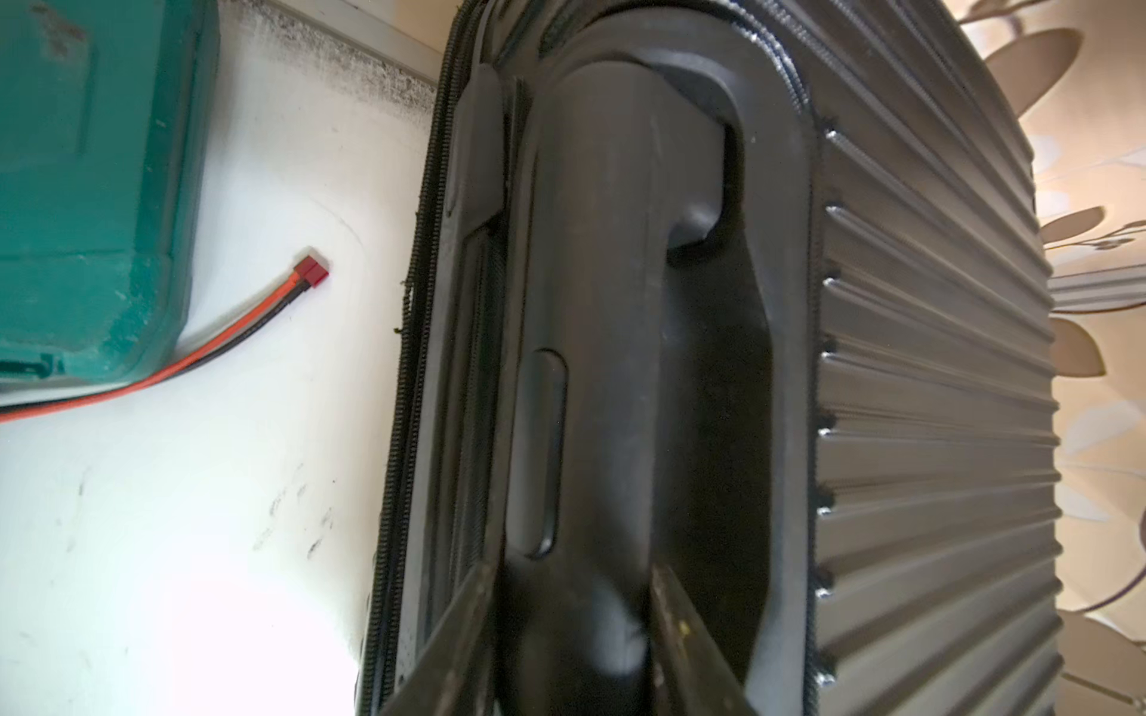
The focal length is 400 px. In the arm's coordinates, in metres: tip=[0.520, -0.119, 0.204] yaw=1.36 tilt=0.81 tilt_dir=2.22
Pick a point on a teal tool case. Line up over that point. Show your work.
Teal tool case: pixel (105, 68)
Where the gripper would land: (571, 581)
Error right in the image ≈ -0.123 m
Error up in the image ≈ 0.157 m
Image right, in the arm's axes = (cos(yaw), sin(yaw)) = (cos(1.36), sin(1.36)) = (0.209, 0.978)
Image up, in the arm's axes = (-sin(yaw), cos(yaw)) = (-0.978, 0.209)
Move = error right × image right + error up × image up = -0.123 × (0.209, 0.978) + 0.157 × (-0.978, 0.209) = (-0.179, -0.087) m
New position = tip + move = (0.520, -0.119) + (-0.179, -0.087) = (0.341, -0.206) m
Distance to move = √((-0.179)² + (-0.087)²) = 0.199 m
Lined up to begin with (within 0.02 m)? 0.199 ≥ 0.02, so no
